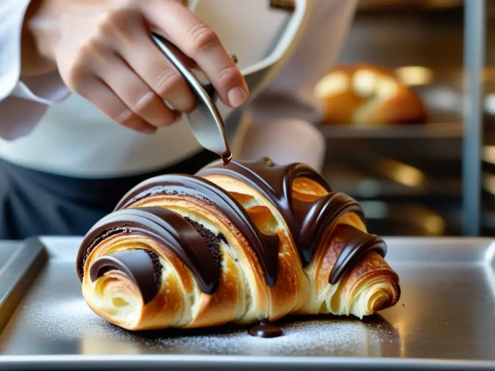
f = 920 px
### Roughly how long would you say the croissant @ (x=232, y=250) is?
15.4cm

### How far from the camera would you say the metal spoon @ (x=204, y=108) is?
44.8cm

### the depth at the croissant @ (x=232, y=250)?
45.9cm

